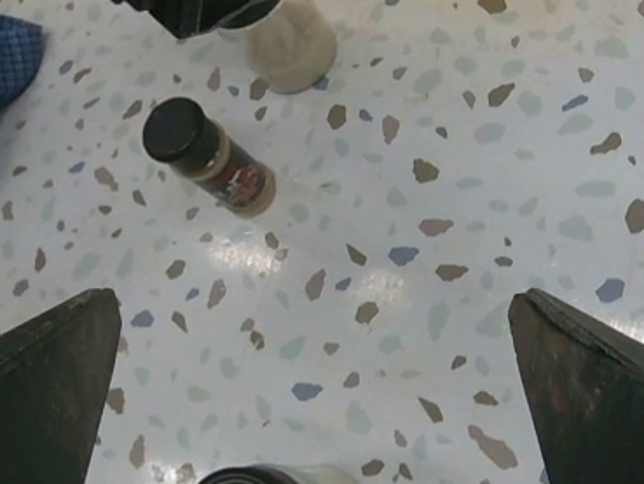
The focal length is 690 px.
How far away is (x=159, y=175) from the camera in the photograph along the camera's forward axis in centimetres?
51.7

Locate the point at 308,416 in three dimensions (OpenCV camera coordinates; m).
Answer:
(-0.009, 0.106, 0.422)

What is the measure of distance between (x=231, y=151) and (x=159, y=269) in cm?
12.1

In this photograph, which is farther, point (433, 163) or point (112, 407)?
point (112, 407)

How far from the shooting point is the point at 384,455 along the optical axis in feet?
1.31

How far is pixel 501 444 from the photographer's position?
0.38 metres

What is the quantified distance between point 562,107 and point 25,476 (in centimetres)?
39.0

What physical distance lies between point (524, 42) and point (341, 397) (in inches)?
10.02

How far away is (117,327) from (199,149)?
25.1 cm

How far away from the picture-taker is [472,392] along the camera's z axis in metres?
0.39

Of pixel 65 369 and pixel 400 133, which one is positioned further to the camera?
pixel 400 133

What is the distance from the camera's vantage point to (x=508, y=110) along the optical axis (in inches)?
17.04

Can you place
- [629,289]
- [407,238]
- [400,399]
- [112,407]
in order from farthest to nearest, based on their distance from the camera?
1. [112,407]
2. [407,238]
3. [400,399]
4. [629,289]

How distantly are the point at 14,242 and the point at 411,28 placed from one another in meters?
0.35

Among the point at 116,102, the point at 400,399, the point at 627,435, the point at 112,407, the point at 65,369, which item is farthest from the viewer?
the point at 116,102

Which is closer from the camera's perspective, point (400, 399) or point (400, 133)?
point (400, 399)

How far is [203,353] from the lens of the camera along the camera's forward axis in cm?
46.0

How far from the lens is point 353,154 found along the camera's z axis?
18.23 inches

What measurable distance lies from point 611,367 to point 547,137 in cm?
34.5

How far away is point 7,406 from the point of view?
9.8 cm

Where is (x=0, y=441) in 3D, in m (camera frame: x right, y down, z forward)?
(-0.045, 0.028, 0.096)

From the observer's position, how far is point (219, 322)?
1.518ft

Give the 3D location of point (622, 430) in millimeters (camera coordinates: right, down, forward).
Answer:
(41, 26, 94)
